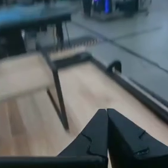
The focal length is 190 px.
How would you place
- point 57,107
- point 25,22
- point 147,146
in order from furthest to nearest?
point 25,22 → point 57,107 → point 147,146

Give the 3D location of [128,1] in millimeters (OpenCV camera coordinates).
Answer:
(1048, -1934, 4444)

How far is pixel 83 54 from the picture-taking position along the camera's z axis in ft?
2.817

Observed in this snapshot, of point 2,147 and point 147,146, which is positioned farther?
point 2,147

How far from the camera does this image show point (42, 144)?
0.458m

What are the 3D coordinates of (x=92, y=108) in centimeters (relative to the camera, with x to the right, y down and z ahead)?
(2.5, 7.1, 55.4)

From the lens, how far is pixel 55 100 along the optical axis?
23.95 inches

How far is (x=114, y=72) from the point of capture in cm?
68.9

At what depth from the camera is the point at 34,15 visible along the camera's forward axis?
3.478 feet

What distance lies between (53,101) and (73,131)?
5.87 inches

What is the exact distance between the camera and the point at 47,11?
112.0 cm

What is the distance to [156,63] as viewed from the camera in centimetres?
254.7

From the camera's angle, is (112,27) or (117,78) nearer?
(117,78)

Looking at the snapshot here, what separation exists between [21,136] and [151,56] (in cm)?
255.2

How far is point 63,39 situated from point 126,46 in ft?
5.920

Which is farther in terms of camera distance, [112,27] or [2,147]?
[112,27]

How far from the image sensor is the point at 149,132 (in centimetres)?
45.5

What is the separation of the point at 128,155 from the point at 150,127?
1.432 ft

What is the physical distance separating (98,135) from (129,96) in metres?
0.528

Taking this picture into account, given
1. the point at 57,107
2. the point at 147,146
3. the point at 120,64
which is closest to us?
the point at 147,146

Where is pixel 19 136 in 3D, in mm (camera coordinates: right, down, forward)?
(-162, 134, 487)

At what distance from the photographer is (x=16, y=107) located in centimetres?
59.8

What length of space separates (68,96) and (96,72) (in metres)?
0.171
